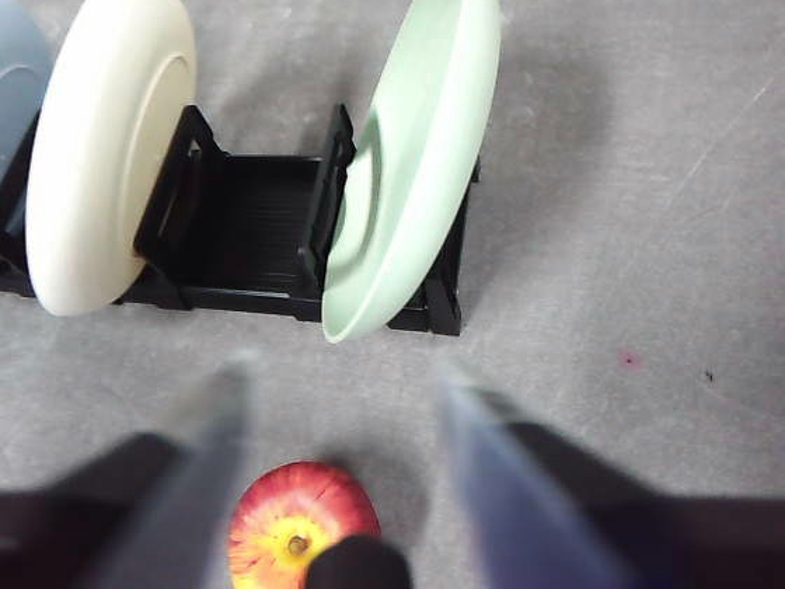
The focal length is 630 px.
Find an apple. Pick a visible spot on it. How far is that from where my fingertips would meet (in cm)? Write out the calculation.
Where the fingertips would meet: at (346, 372), depth ≈ 13.4 cm
Apple: at (289, 520), depth ≈ 28.8 cm
Forward = object depth - fingertip depth = 28.8 - 13.4 = 15.4 cm
Right of the fingertips ≈ -2.6 cm
Down from the fingertips ≈ 9.7 cm
Total distance = sqrt(forward^2 + right^2 + down^2) = sqrt(15.4^2 + (-2.6)^2 + 9.7^2) = 18.4 cm
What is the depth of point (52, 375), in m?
0.426
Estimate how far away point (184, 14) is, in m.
0.354
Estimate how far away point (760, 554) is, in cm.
5.4
